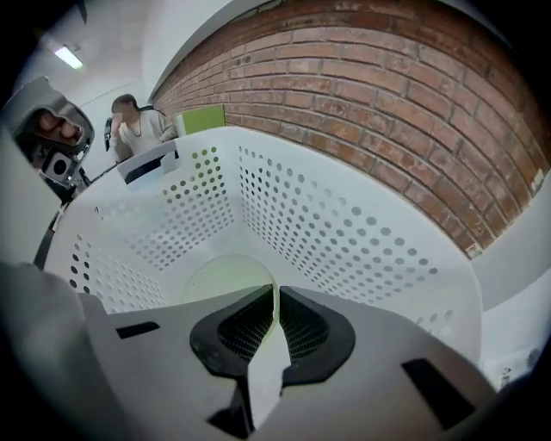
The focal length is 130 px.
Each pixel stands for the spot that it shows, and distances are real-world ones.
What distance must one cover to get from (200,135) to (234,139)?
52 millimetres

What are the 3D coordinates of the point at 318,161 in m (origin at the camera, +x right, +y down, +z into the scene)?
(0.040, -0.057, 0.114)

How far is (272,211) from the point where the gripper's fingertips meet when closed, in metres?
0.116

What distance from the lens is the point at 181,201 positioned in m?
0.173

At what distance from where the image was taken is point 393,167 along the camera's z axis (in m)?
0.278

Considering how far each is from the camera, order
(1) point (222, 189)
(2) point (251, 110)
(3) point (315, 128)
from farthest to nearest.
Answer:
(2) point (251, 110)
(3) point (315, 128)
(1) point (222, 189)

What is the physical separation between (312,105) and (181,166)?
0.428 m

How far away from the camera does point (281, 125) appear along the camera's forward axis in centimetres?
44.9

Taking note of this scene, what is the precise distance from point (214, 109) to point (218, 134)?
21.5 centimetres

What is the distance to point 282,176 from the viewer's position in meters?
0.152

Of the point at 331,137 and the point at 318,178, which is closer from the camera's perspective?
the point at 318,178

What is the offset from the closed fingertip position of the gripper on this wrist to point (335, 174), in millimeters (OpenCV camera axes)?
(61, -96, 3)

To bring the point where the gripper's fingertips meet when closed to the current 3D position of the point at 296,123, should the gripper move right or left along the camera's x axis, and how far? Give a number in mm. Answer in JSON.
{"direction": "right", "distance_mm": 83}

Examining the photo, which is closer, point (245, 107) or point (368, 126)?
point (368, 126)

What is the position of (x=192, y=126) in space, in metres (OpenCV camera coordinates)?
(-0.196, -0.225, 0.235)

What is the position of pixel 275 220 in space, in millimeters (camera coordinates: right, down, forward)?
(0, -1, 206)

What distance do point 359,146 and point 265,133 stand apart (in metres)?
0.397

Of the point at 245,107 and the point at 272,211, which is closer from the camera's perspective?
the point at 272,211

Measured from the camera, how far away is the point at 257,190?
199 millimetres

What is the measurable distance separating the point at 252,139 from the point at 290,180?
7.9cm

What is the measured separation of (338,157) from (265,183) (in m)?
0.337

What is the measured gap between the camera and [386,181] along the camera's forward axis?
1.014 feet

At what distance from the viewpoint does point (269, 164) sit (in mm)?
158

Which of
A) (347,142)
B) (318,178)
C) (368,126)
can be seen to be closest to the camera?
(318,178)

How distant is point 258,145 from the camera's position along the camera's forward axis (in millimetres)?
154

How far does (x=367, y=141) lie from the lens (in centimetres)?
29.3
